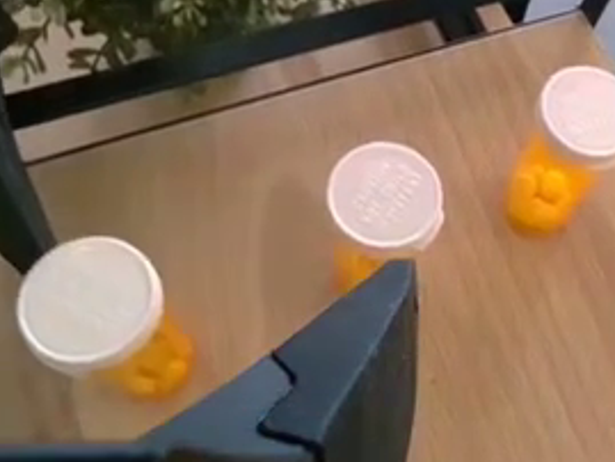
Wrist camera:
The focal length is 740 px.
Prompt: Camera distance of point column 401, row 202, in mm?
Response: 168 millimetres

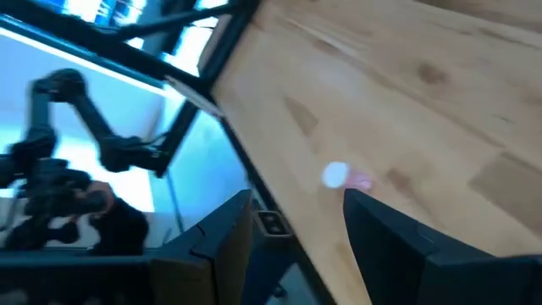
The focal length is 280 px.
Prompt: Camera distance of point column 234, row 73, in mm?
Response: 611 millimetres

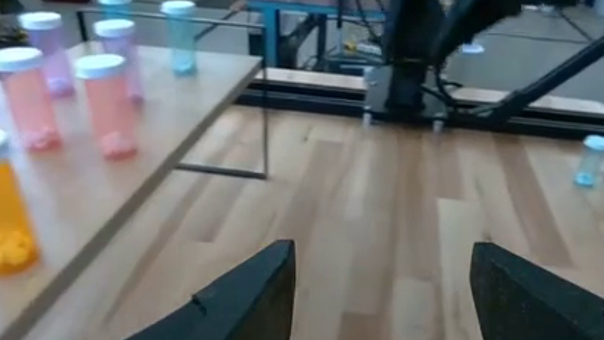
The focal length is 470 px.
Prompt: Camera distance of point column 563, row 169, in mm?
Response: 603 millimetres

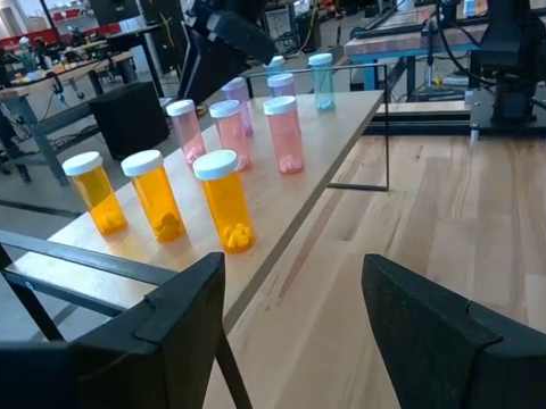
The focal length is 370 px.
Prompt: Camera distance of point column 280, row 275, in mm?
Response: 436 millimetres

